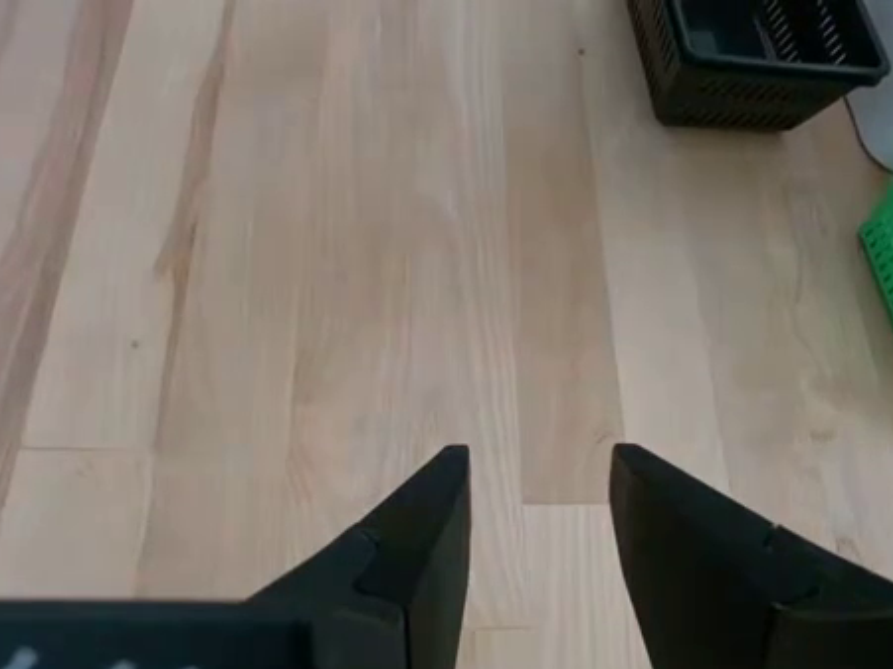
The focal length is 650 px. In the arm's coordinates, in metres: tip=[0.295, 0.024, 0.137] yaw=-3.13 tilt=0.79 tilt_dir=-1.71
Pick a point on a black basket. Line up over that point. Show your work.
Black basket: at (741, 40)
Going straight down, the gripper lands at: (448, 568)
Gap right in the picture ≈ 0.169 m
Gap up in the picture ≈ 0.302 m
Picture right, in the arm's axes = (cos(yaw), sin(yaw)) = (cos(-3.13), sin(-3.13)) = (-1.000, -0.012)
Picture up, in the arm's axes = (-sin(yaw), cos(yaw)) = (0.012, -1.000)
Move = gap right × picture right + gap up × picture up = 0.169 × (-1.000, -0.012) + 0.302 × (0.012, -1.000) = (-0.165, -0.304) m
Goal = tip + move = (0.295, 0.024) + (-0.165, -0.304) = (0.130, -0.280) m
Length of the move = √((-0.165)² + (-0.304)²) = 0.346 m
Lined up already (within 0.02 m)? 0.346 ≥ 0.02, so no
